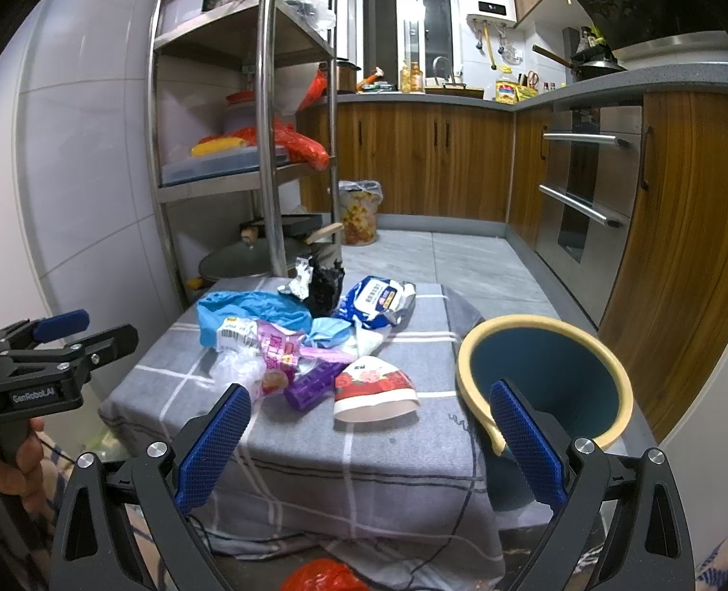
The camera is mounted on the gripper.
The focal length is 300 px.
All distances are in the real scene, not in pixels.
Prompt: How far is the point at column 424, row 266 away from the point at column 348, row 297?
Response: About 81.6 centimeters, straight-line.

Prompt: How far is the point at column 245, row 446 away from the point at column 571, row 306?
Response: About 95.5 centimeters, straight-line.

Prompt: How far is the point at column 367, row 46 away from the point at column 133, row 166?
Response: About 207.3 centimeters, straight-line.

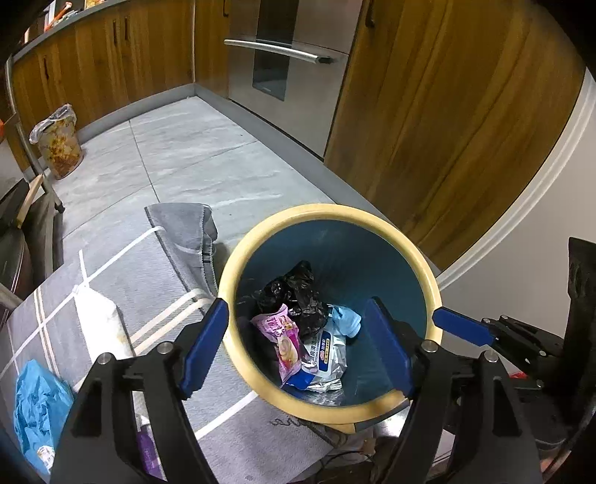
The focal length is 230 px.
Prompt: How far is the point at column 415, row 148 away from the point at column 432, row 82?
Response: About 14.7 centimeters, straight-line.

Prompt: How far is the point at column 272, row 217 away from the point at column 209, row 409?
Response: About 22.7 centimeters, straight-line.

Prompt: How far is the point at column 447, row 357 away from the point at column 438, row 78?
Response: About 43.3 centimeters, straight-line.

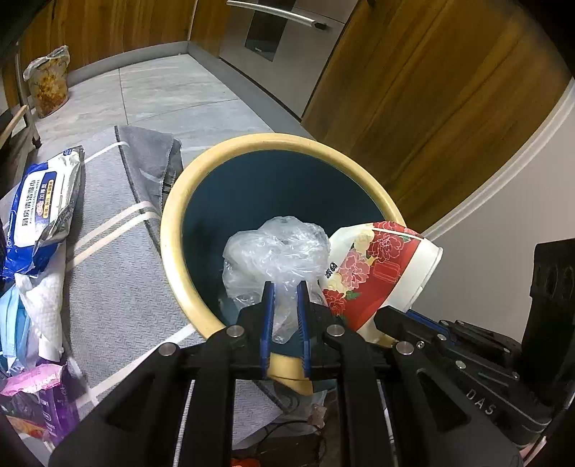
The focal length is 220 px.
Prompt: How far is the point at column 333, row 207 away from the point at column 284, row 371?
Response: About 23.3 centimeters, straight-line.

Prompt: How far is the point at column 215, row 323 away from the point at column 332, row 266?
Response: About 9.4 centimeters, straight-line.

Prompt: How far is the point at column 263, row 175 away from the point at column 231, row 410?
Response: About 26.0 centimeters, straight-line.

